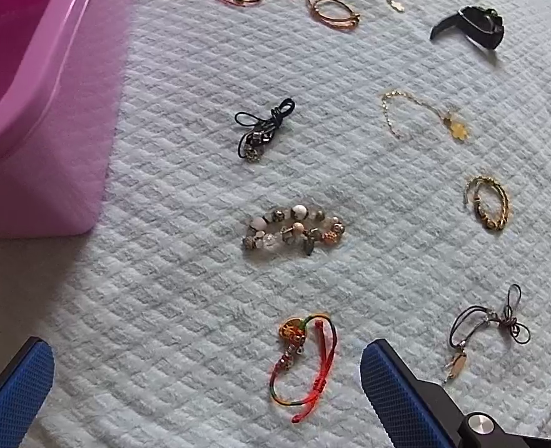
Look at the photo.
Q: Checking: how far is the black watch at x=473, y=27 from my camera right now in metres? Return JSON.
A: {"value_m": 0.421}
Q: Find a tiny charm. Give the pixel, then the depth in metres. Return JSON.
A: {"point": [393, 2], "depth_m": 0.439}
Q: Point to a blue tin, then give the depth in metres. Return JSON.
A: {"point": null, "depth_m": null}
